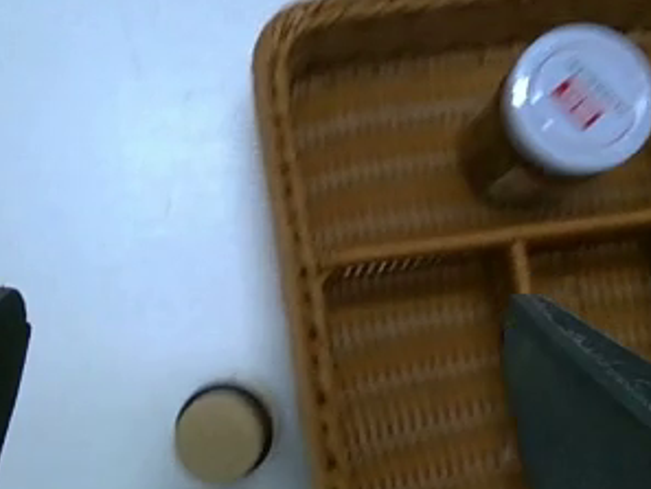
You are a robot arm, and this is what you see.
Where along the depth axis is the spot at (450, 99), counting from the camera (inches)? 17.7 inches from the camera.
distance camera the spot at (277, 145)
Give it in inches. 15.1 inches or so.
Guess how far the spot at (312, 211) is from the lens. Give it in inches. 17.1 inches.
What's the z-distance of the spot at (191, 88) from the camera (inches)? Roughly 17.6 inches from the viewpoint.
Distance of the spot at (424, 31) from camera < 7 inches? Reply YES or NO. NO
